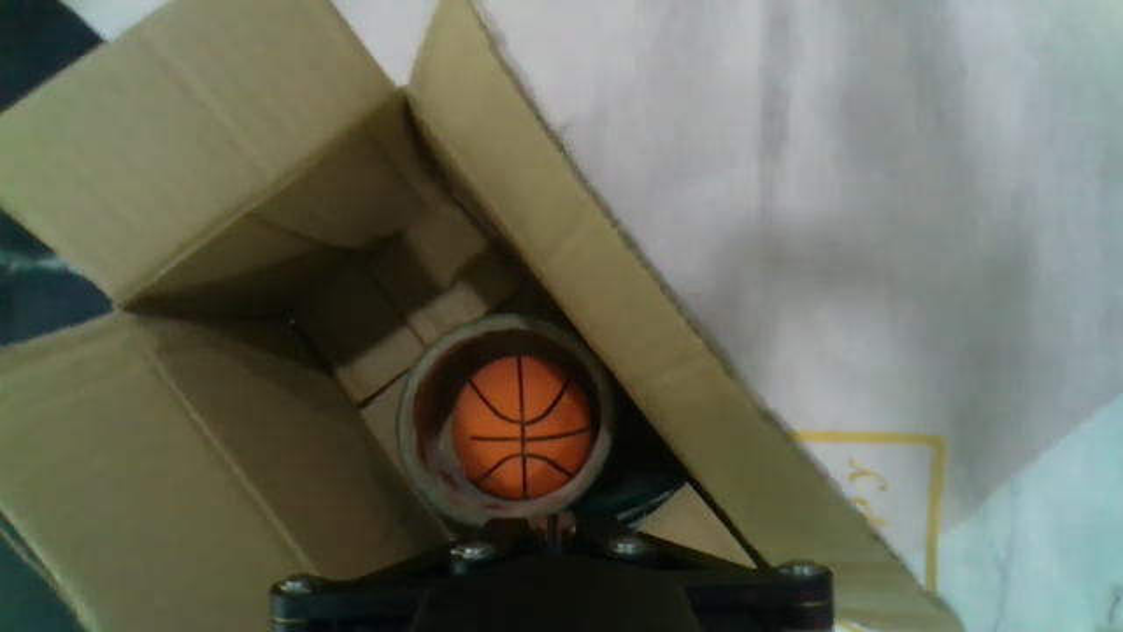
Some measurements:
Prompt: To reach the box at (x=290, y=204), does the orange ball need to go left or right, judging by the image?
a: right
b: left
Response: b

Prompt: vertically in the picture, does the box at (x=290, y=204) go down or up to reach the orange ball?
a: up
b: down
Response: b

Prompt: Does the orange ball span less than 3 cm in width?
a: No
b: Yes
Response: a

